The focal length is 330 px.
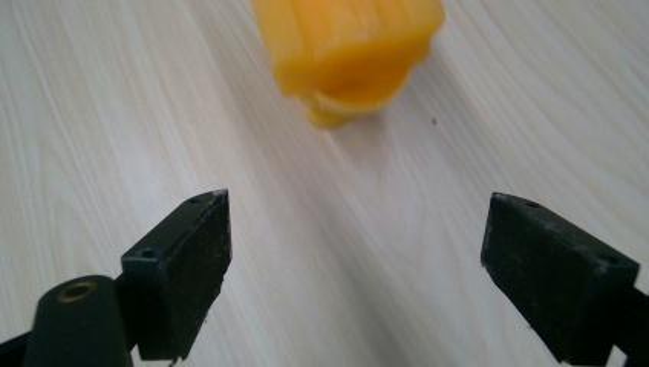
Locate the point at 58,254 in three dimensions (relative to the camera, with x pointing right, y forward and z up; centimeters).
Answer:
(-15.2, 18.9, -4.1)

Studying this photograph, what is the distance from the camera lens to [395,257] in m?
0.185

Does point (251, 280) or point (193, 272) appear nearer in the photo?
point (193, 272)

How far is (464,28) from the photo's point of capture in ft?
0.734

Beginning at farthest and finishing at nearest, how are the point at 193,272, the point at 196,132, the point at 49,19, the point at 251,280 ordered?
1. the point at 49,19
2. the point at 196,132
3. the point at 251,280
4. the point at 193,272

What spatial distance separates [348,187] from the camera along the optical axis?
0.196 metres

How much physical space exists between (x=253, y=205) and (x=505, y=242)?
0.460 ft

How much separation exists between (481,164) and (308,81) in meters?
0.118

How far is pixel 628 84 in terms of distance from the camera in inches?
8.32

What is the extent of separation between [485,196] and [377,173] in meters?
0.064

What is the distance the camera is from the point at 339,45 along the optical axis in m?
0.140

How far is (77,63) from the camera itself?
0.730 ft

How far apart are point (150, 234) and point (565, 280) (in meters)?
0.086

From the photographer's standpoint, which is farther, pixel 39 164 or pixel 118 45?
pixel 118 45

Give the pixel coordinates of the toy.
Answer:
(348, 46)

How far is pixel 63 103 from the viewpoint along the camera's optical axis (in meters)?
0.215

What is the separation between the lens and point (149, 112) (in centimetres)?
21.2

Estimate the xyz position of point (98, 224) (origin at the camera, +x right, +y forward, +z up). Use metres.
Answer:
(-0.132, 0.193, -0.024)
